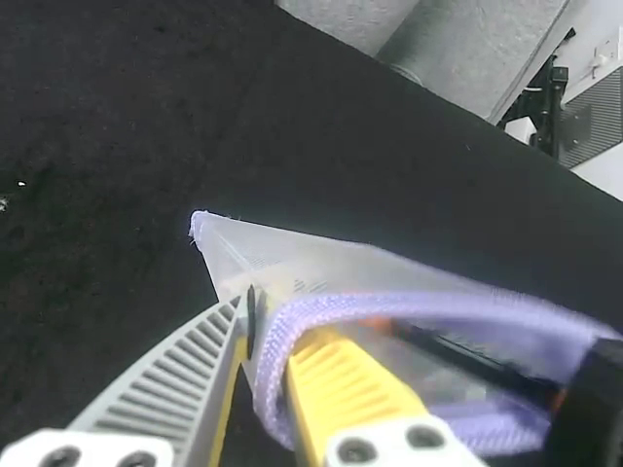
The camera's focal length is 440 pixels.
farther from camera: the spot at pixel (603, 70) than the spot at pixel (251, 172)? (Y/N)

Y

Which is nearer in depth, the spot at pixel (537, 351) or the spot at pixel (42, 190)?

spot at pixel (537, 351)

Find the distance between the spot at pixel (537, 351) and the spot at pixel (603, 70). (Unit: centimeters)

122.9

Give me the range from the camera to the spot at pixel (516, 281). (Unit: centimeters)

36.6

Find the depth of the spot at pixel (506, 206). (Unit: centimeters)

39.0

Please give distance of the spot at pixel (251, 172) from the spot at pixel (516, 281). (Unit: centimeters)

23.4

